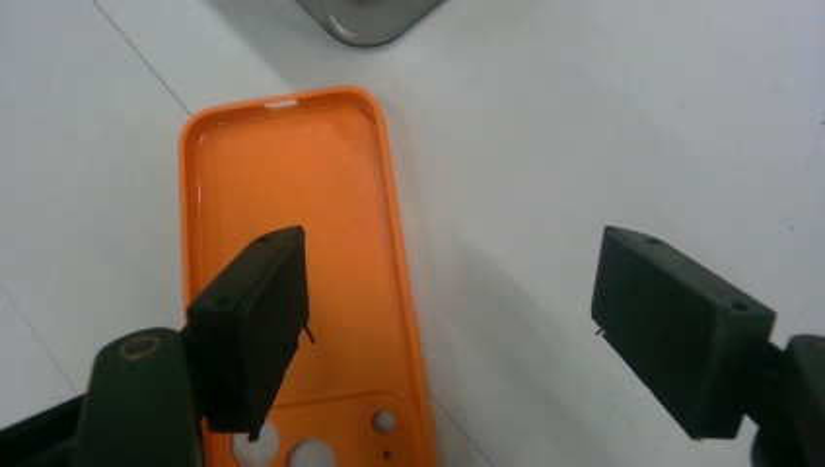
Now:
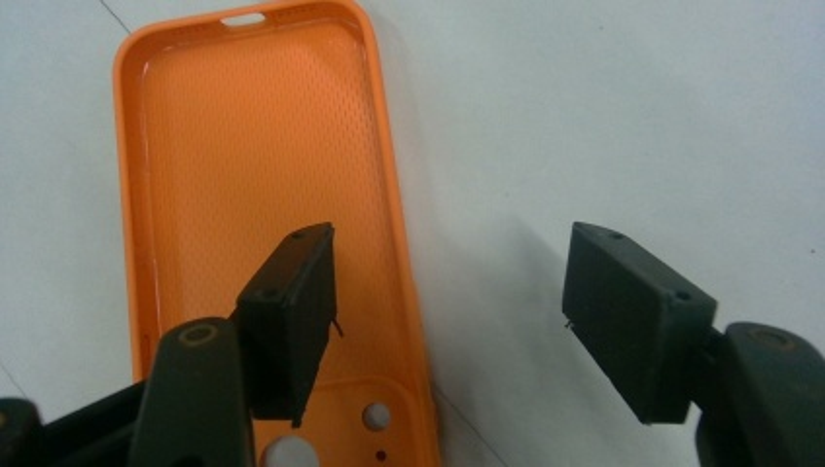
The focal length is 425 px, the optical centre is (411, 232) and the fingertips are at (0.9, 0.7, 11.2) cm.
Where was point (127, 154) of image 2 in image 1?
[186, 206]
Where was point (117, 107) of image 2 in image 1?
[181, 170]
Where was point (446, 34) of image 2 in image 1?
[439, 115]
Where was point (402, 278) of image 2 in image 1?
[404, 304]
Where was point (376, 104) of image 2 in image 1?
[384, 167]
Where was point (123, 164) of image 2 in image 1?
[183, 214]
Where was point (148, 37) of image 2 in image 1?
[208, 117]
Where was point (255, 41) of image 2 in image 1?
[289, 119]
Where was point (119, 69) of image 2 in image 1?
[184, 140]
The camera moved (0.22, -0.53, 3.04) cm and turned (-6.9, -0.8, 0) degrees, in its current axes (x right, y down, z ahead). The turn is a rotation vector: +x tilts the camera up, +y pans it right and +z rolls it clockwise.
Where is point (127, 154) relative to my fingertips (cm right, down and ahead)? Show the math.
Match in image 1: (186, 206)
Lens distortion: small
Corrected for the turn = (186, 206) rotated by (6.9, 0.8, 0) degrees = (190, 154)
Disparity in x = 190 - 127 = 63 px
Pixels from centre = 190 - 411 = -221 px
Depth = (focal length * move right - pixels from centre * move ahead) / disparity = (425 * 0.22 - (-221) * 3.04) / 63 = (93.5 - (-671.84)) / 63 = 765.34 / 63 = 12.1 cm
Right of the camera = (x - centre x) * depth / focal length = (127 - 411) * 12.1 / 425 = -8.1 cm
Down from the camera = (y - centre y) * depth / focal length = (154 - 232) * 12.1 / 425 = -2.2 cm
Offset = (right, down, depth) - fingertips = (-8.1, -2.2, 12.1) - (0.9, 0.7, 11.2) = (-9.0, -2.9, 0.9) cm
If I closed now, would that point be between the fingertips? no
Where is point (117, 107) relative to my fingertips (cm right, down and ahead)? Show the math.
Match in image 1: (181, 170)
Lens distortion: small
Corrected for the turn = (181, 170) rotated by (6.9, 0.8, 0) degrees = (183, 117)
Disparity in x = 183 - 117 = 66 px
Pixels from centre = 183 - 411 = -228 px
Depth = (focal length * move right - pixels from centre * move ahead) / disparity = (425 * 0.22 - (-228) * 3.04) / 66 = (93.5 - (-693.12)) / 66 = 786.62 / 66 = 11.9 cm
Right of the camera = (x - centre x) * depth / focal length = (117 - 411) * 11.9 / 425 = -8.2 cm
Down from the camera = (y - centre y) * depth / focal length = (107 - 232) * 11.9 / 425 = -3.5 cm
Offset = (right, down, depth) - fingertips = (-8.2, -3.5, 11.9) - (0.9, 0.7, 11.2) = (-9.1, -4.2, 0.7) cm
If I closed now, would that point be between the fingertips? no
